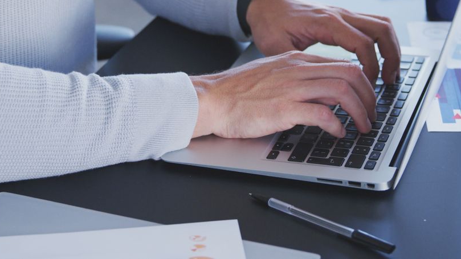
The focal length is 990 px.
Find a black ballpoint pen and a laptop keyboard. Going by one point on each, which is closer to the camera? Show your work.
Black ballpoint pen: pixel (327, 225), depth ≈ 90.6 cm
Laptop keyboard: pixel (354, 140), depth ≈ 100.8 cm
Comparison: 90.6 < 100.8
Closer to the camera: black ballpoint pen
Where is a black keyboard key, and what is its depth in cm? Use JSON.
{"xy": [326, 161], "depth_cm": 97.7}
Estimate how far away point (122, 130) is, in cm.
99.6
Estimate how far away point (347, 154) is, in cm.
98.4
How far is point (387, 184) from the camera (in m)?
0.937
